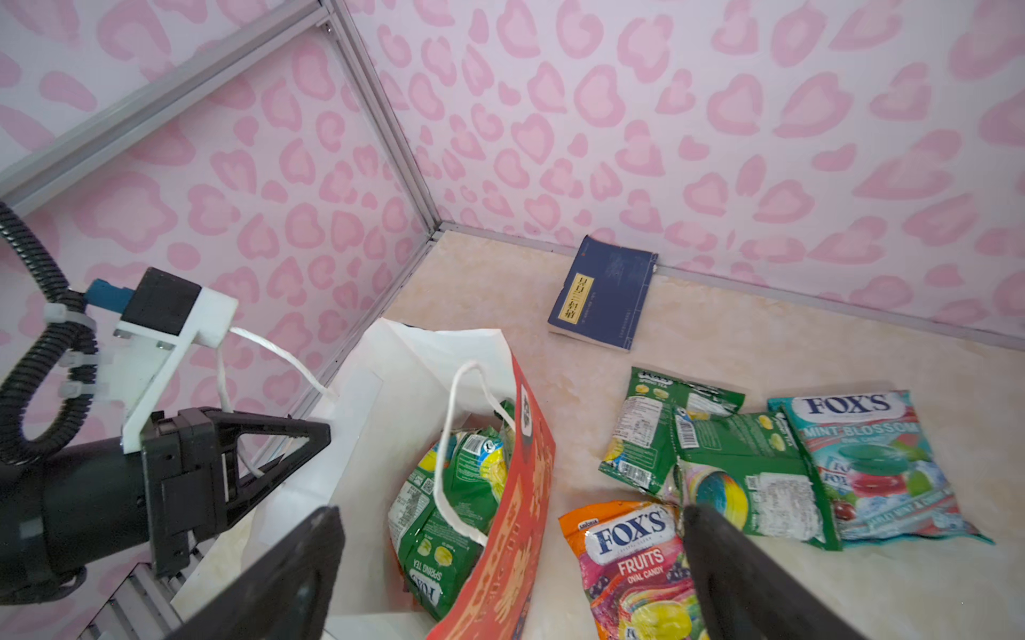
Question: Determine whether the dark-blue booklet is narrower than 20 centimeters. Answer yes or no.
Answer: Yes.

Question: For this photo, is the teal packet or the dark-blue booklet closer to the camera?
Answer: the teal packet

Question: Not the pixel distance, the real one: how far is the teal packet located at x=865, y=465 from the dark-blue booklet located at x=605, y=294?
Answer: ~34.7 centimeters

